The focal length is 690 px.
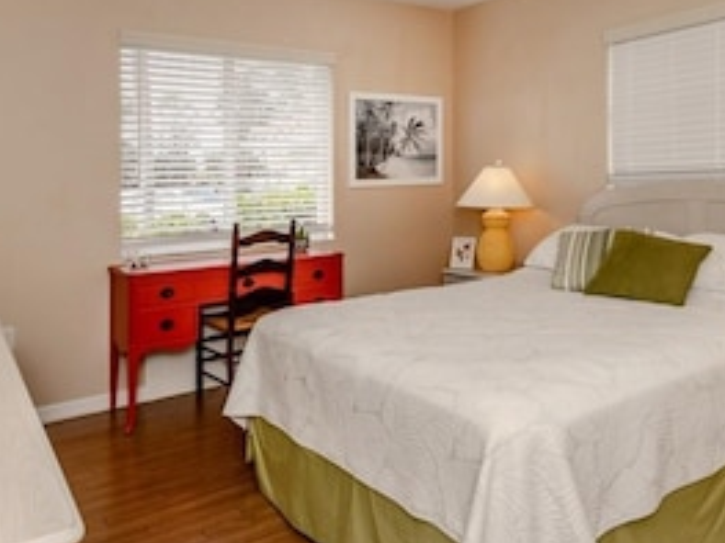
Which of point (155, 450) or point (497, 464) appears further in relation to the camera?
point (155, 450)

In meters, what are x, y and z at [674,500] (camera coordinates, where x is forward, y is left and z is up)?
(2.00, -0.91, -0.65)

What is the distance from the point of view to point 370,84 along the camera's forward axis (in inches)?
183

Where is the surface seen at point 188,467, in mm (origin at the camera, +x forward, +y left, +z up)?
(3199, 737, -831)

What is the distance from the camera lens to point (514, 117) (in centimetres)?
452

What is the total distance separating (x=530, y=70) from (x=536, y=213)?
947 mm

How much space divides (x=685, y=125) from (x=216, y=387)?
3055mm

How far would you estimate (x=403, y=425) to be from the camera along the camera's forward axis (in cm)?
197

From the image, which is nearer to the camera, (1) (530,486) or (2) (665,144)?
(1) (530,486)

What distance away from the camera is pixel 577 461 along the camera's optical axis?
1744 mm

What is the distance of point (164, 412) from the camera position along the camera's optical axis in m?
3.95

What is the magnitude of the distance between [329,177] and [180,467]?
6.91 feet

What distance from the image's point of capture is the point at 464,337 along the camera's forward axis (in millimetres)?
2401

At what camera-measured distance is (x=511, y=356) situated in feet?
7.00

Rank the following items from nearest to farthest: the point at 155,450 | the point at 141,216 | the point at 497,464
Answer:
the point at 497,464 < the point at 155,450 < the point at 141,216

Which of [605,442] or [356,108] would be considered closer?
[605,442]

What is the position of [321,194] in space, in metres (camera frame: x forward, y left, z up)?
(4.60, 0.25, 0.54)

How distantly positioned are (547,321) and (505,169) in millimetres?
1969

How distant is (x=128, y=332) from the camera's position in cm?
370

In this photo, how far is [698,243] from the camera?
2.95m

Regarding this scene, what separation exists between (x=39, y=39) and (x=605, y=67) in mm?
3094

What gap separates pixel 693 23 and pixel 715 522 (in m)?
2.46

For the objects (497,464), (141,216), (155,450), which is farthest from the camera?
(141,216)
